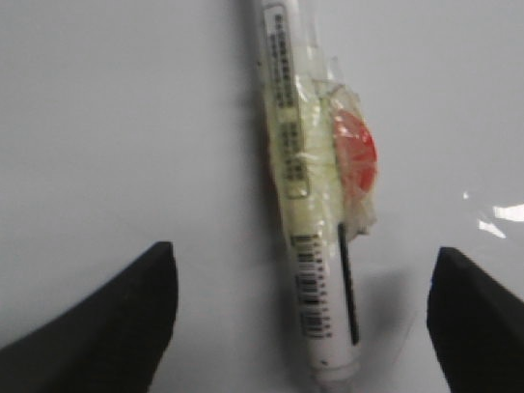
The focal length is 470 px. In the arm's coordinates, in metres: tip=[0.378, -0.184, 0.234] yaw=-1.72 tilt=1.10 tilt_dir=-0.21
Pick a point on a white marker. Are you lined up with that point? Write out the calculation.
White marker: pixel (296, 173)
Where the gripper would land, going straight down: (305, 278)
Error right in the image: about -0.006 m
Error up in the image: about 0.017 m
Image right, in the arm's axes = (cos(yaw), sin(yaw)) = (cos(-1.72), sin(-1.72)) = (-0.149, -0.989)
Image up, in the arm's axes = (-sin(yaw), cos(yaw)) = (0.989, -0.149)
Move = error right * image right + error up * image up = -0.006 * (-0.149, -0.989) + 0.017 * (0.989, -0.149) = (0.018, 0.003) m
Target = tip + move = (0.378, -0.184) + (0.018, 0.003) = (0.396, -0.181) m
Distance to move = sqrt(0.018^2 + 0.003^2) = 0.018 m
Lined up (within 0.02 m)? 0.018 < 0.02, so yes
